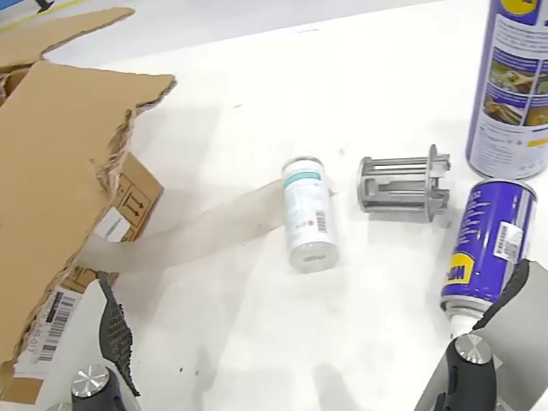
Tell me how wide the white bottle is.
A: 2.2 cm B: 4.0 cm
B
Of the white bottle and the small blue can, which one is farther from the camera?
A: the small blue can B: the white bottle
B
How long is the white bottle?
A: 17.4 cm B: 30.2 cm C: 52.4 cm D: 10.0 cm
D
